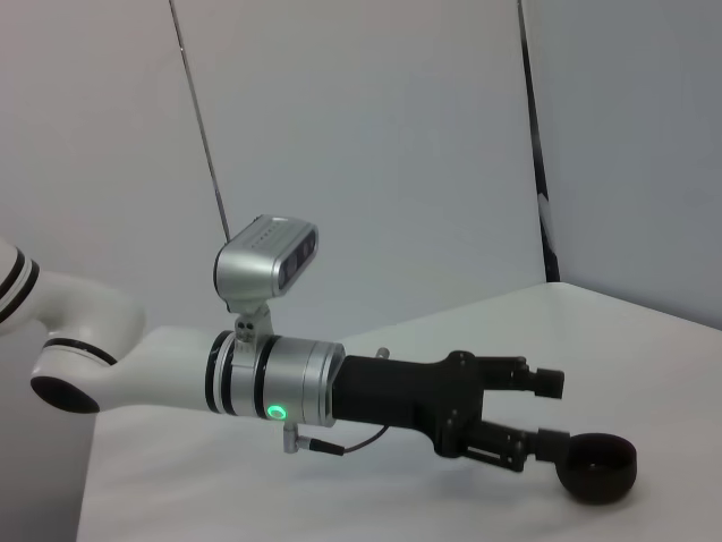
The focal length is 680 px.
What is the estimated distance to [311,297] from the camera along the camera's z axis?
2.739 ft

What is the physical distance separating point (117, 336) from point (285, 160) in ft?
1.170

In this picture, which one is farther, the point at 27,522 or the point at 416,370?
the point at 27,522

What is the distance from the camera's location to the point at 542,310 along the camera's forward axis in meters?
0.829

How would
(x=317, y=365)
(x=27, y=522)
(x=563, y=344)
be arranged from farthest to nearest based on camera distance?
(x=27, y=522)
(x=563, y=344)
(x=317, y=365)

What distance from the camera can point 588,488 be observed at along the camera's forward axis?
1.440ft

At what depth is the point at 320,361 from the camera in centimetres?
44.6

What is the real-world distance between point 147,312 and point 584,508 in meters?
0.529

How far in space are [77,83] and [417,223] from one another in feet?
1.347

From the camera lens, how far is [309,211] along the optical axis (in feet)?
2.664

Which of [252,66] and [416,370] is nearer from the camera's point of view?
[416,370]

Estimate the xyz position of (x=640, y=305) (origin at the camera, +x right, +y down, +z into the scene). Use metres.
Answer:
(0.319, 0.039, 0.784)

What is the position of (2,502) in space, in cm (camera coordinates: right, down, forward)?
(-39.5, 25.6, 76.7)

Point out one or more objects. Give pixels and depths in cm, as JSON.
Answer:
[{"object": "teacup", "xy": [599, 471], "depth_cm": 43.7}]

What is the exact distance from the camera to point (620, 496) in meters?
0.440

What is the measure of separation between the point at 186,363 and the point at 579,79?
0.562 meters

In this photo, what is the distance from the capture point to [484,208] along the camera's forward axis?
0.881 m

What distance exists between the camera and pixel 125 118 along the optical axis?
732 millimetres
